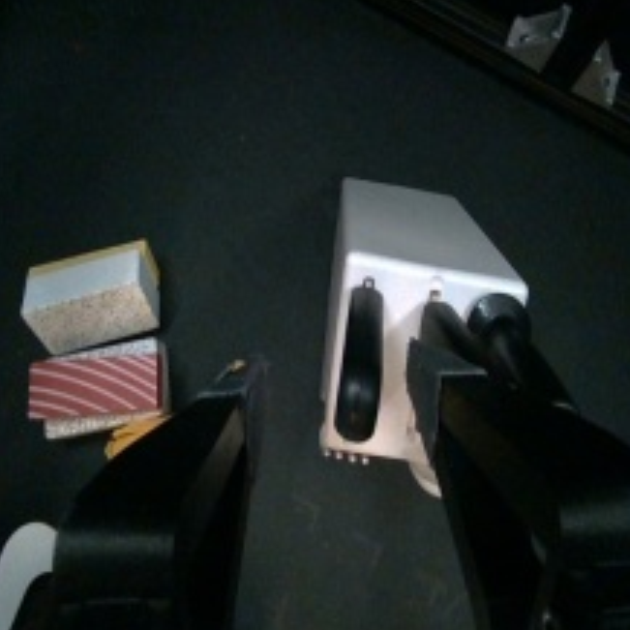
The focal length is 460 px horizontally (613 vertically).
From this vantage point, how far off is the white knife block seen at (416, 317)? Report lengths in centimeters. 16.9 cm.
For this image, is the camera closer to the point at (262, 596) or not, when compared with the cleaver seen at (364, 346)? No.
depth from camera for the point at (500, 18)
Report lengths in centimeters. 32.1 cm.
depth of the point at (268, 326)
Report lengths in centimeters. 30.0 cm.
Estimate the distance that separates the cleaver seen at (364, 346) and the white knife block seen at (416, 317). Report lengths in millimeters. 47 mm.
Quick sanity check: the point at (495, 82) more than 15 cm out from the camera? Yes.
